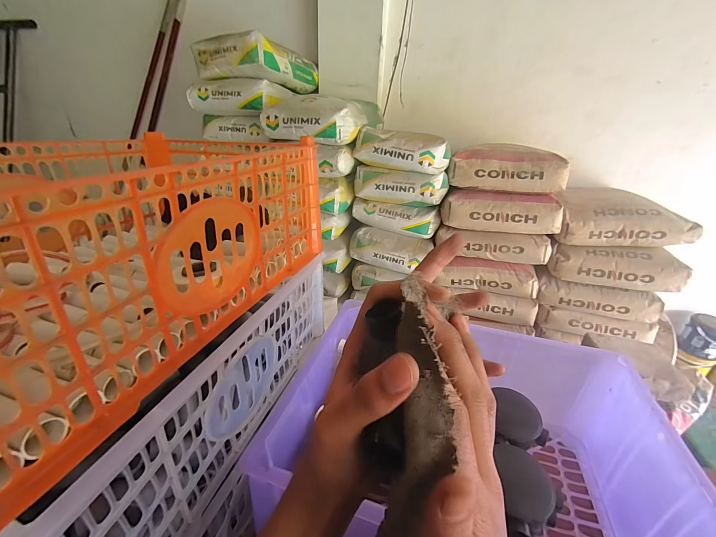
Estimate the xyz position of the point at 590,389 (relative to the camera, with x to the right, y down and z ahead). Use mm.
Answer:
(358, 186, 487)

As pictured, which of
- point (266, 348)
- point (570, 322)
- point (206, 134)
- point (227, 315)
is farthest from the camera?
point (206, 134)

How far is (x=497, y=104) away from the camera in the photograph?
156.5 centimetres

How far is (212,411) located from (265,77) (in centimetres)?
135.2

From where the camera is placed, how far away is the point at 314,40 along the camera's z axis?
5.286 feet

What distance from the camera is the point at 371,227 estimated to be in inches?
51.69

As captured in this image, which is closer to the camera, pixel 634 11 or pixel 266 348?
pixel 266 348

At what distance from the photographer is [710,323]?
152.7 cm

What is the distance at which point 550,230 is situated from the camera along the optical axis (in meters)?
1.128

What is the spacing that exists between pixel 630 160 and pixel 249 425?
6.536 ft

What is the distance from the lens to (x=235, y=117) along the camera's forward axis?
1.349 metres

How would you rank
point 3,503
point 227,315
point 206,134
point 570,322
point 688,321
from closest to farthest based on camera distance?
point 3,503
point 227,315
point 570,322
point 206,134
point 688,321

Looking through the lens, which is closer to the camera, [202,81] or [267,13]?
[202,81]

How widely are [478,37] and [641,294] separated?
1.267 meters

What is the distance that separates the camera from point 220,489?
310mm

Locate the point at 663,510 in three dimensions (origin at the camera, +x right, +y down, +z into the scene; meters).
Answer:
(0.317, 0.251, 0.328)

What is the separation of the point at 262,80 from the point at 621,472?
1.508 meters

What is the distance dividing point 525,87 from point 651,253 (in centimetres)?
92.4

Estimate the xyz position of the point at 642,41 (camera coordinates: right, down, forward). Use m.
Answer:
(1.178, -0.939, 1.308)

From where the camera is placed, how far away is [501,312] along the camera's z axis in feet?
4.180

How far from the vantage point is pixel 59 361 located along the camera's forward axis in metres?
0.164

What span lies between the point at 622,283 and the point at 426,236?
708 millimetres
